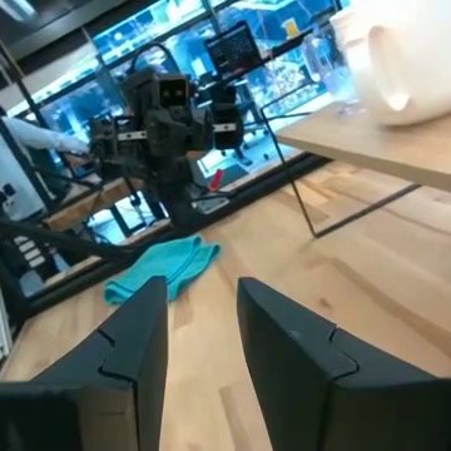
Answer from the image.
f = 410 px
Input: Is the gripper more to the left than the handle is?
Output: Yes
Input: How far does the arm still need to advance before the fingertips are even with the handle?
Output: About 6.9 inches
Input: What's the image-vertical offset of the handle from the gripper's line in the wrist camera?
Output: 1.7 inches up
